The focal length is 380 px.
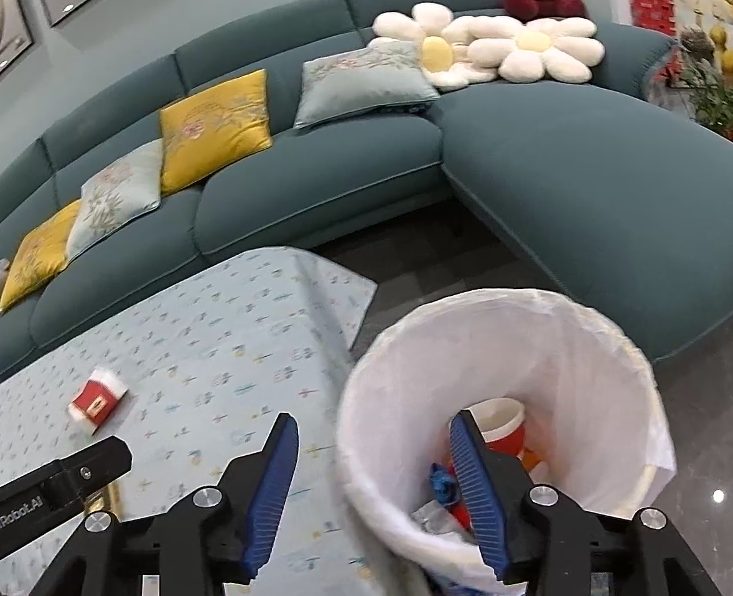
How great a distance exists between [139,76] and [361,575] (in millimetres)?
1720

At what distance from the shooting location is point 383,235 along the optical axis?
1.313 m

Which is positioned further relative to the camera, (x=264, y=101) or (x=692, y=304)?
(x=264, y=101)

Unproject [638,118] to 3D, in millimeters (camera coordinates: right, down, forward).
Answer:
(667, -465, 708)

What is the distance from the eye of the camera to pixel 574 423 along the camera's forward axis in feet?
1.145

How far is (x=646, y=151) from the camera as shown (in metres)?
0.594

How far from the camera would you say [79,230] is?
1024mm

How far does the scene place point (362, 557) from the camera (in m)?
0.225

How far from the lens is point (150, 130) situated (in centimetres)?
122.8

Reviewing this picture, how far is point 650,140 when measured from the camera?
0.619 meters

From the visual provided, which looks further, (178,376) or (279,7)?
(279,7)

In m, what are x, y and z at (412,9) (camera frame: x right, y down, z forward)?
(0.177, -1.185, 1.244)

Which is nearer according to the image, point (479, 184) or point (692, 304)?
point (692, 304)

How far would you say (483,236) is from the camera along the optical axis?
117.8 centimetres

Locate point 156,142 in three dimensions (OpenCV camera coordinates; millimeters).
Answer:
(-777, -590, 1203)

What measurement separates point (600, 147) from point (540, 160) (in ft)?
0.480

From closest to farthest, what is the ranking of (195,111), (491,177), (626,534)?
1. (626,534)
2. (491,177)
3. (195,111)

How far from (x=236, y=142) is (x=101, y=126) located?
0.756 m

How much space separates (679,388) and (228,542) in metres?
0.921

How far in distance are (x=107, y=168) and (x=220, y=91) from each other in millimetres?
508

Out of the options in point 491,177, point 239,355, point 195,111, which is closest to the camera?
point 239,355

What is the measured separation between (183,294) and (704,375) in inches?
42.40

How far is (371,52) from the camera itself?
43.02 inches
